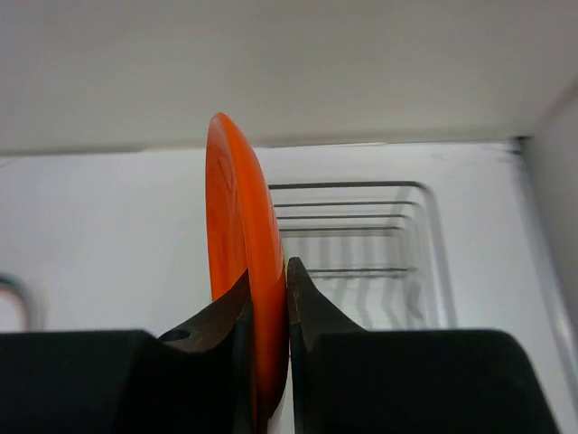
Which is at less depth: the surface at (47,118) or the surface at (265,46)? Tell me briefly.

The surface at (265,46), it seems.

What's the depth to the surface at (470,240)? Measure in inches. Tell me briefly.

About 19.7 inches from the camera.

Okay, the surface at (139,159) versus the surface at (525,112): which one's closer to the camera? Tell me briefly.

Closer: the surface at (525,112)

